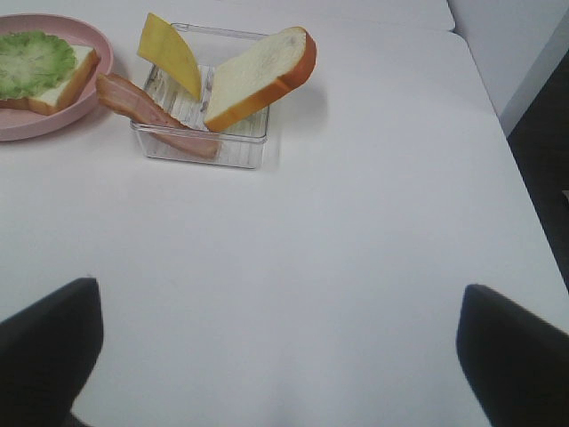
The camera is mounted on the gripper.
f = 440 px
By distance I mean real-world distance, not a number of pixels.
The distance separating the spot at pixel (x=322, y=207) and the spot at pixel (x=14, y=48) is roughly 38.7 cm.
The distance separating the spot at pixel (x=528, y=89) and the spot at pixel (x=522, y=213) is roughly 15.7 cm.
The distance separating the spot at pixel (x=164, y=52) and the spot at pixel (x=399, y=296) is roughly 35.0 cm.
